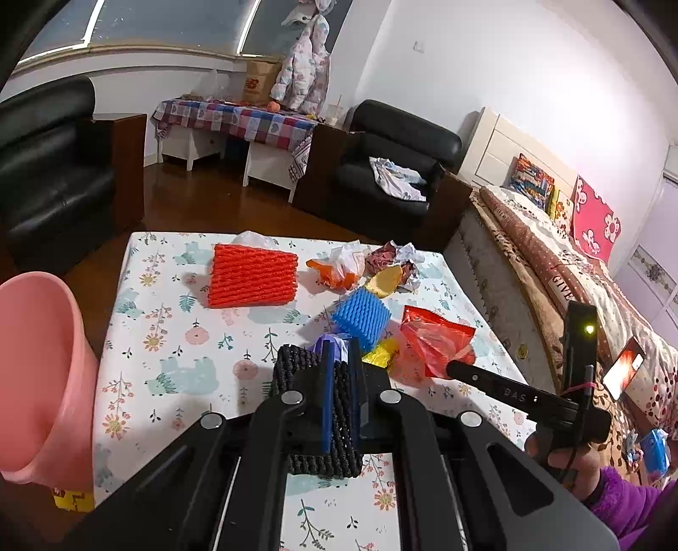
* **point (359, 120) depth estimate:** 1621 mm.
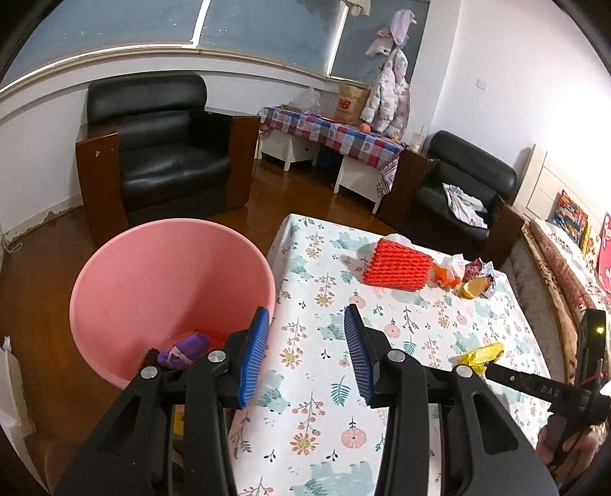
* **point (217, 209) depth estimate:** 1191 mm.
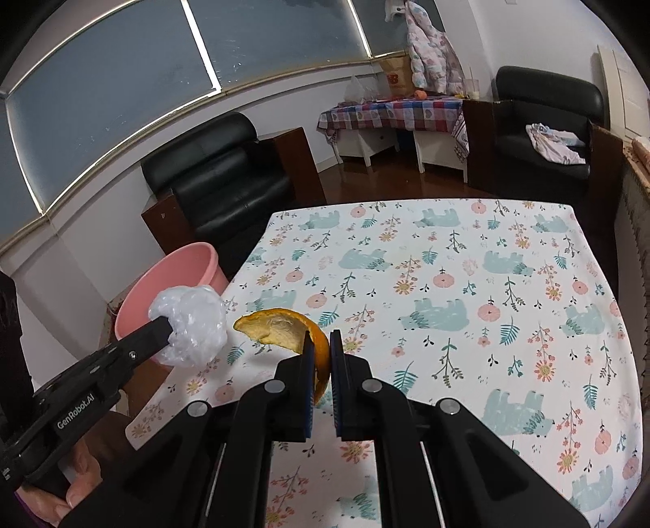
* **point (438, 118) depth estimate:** 1151 mm.
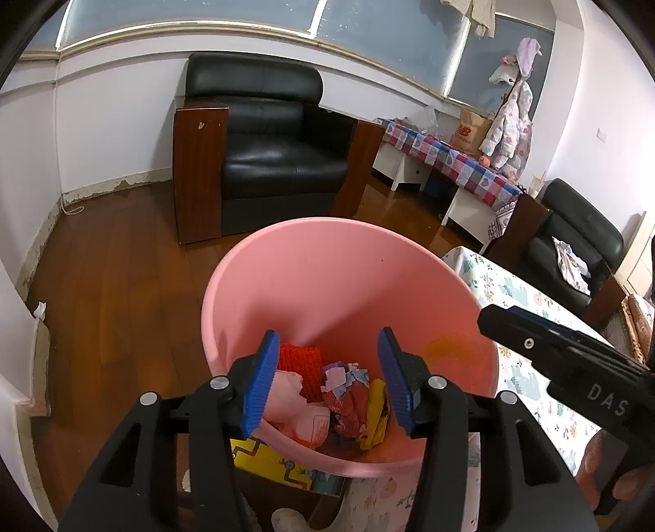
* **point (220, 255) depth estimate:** 913 mm.
